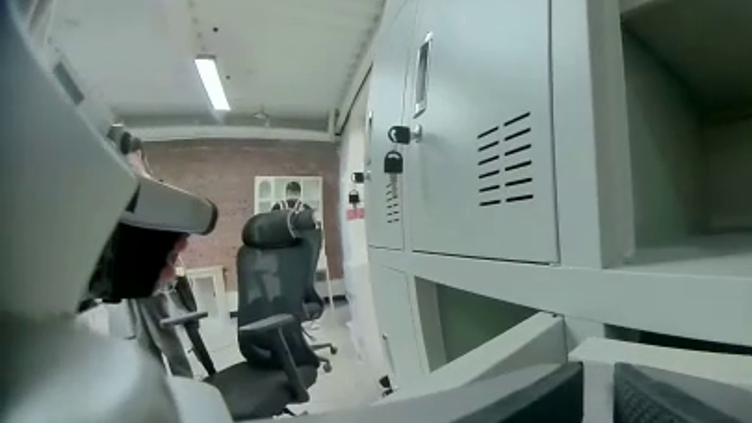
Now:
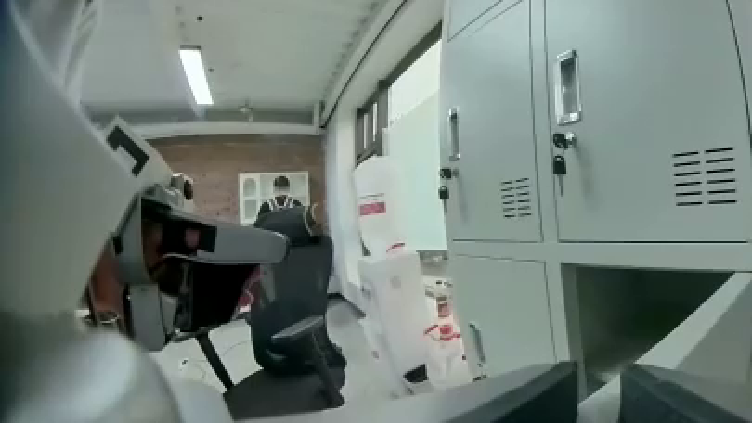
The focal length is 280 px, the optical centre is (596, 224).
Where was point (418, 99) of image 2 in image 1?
hidden
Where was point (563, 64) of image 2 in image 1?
[422, 50]
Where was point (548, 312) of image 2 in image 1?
[414, 330]
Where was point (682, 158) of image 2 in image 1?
[485, 139]
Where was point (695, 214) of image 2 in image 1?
[496, 218]
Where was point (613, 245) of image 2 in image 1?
[440, 258]
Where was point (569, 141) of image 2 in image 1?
[413, 135]
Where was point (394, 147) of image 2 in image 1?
hidden
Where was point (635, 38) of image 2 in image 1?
[470, 5]
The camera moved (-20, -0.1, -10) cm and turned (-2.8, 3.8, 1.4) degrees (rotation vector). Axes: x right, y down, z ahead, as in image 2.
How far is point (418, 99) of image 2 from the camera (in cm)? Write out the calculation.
Same point in image 1: hidden, so can't triangulate
Estimated depth ≈ 214.6 cm
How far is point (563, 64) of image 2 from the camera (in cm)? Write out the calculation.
Same point in image 1: (422, 50)
Lens distortion: too large to triangulate
Estimated depth ≈ 37.0 cm
